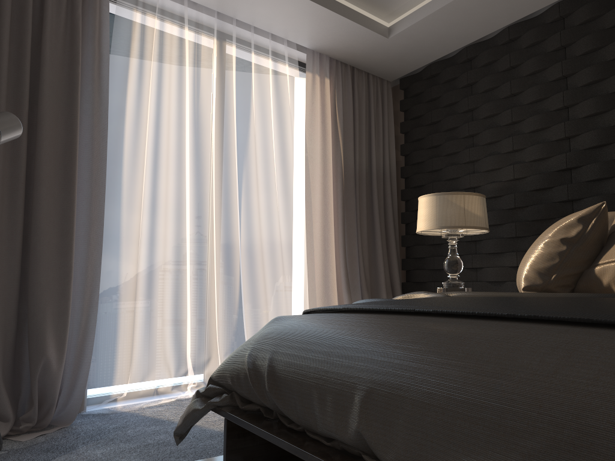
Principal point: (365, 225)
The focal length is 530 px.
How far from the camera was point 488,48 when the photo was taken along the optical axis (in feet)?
12.7

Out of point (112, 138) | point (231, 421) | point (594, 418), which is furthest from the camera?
point (112, 138)

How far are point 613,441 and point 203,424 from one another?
225 centimetres

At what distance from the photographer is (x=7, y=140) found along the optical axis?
2179 mm

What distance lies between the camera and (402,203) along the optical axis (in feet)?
15.4

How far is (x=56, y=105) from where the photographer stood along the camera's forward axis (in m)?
2.74

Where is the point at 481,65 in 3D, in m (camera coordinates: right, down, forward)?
(0.86, -1.19, 3.92)

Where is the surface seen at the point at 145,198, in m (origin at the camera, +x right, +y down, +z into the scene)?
(-1.32, -0.16, 3.17)

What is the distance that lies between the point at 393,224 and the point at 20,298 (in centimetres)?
275

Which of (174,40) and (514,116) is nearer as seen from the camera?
(174,40)

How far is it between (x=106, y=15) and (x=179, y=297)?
1.68 m

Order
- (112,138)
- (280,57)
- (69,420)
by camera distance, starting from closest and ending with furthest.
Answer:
(69,420) < (112,138) < (280,57)

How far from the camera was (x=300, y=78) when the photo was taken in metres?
4.60

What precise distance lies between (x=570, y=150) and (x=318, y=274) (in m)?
1.97

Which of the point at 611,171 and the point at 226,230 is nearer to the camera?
the point at 611,171

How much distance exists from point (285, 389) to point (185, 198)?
205cm

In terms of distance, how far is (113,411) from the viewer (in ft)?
9.24

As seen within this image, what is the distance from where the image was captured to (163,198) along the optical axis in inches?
125

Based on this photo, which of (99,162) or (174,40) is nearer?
(99,162)

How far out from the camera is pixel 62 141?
108 inches

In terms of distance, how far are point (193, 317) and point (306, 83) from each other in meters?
1.94

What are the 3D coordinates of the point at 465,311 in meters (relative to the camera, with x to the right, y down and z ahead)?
(0.25, 0.22, 1.34)

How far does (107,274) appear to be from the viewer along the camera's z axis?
294 cm
